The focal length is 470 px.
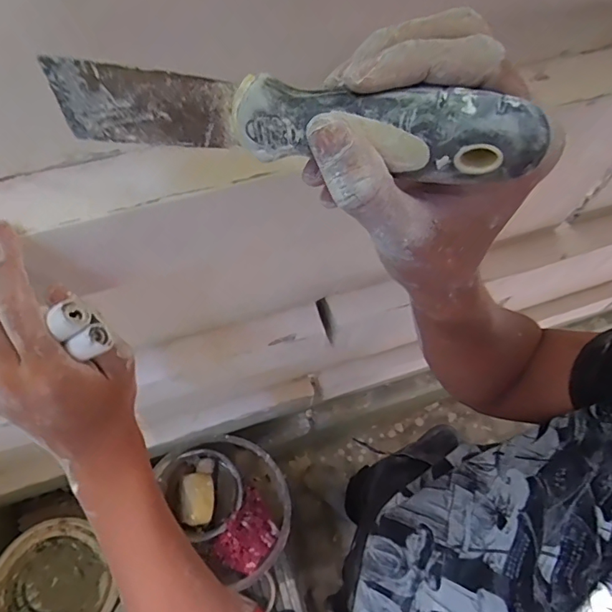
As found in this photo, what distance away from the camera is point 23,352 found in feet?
0.820

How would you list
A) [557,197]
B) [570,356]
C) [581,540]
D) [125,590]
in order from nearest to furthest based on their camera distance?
1. [581,540]
2. [125,590]
3. [570,356]
4. [557,197]

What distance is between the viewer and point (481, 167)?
6.28 inches

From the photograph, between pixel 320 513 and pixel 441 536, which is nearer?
pixel 441 536

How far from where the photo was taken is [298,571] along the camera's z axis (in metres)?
1.327

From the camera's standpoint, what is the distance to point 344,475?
147.2 cm

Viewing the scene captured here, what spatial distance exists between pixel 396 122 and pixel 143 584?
0.315 meters

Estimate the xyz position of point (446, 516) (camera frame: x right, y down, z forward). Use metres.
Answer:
(0.126, 0.189, 0.425)

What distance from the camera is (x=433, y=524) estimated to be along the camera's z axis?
1.419ft

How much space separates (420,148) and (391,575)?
0.429m

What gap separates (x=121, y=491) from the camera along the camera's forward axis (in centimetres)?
31.3

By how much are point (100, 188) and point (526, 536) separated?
350 mm

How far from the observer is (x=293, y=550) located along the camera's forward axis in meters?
1.343

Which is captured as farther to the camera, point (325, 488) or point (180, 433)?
point (325, 488)

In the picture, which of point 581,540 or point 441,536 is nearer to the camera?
point 581,540

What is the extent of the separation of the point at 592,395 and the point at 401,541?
0.235 metres

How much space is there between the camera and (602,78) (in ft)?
1.146

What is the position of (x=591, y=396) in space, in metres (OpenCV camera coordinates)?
(0.196, 0.062, 0.326)

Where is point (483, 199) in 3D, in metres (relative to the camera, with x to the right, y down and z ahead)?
(0.069, -0.042, 0.185)

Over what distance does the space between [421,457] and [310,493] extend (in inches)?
37.89

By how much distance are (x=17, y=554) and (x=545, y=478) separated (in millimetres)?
749

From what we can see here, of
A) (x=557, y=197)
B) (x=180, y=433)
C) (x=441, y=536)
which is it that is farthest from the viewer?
(x=180, y=433)

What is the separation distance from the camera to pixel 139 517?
0.314 m
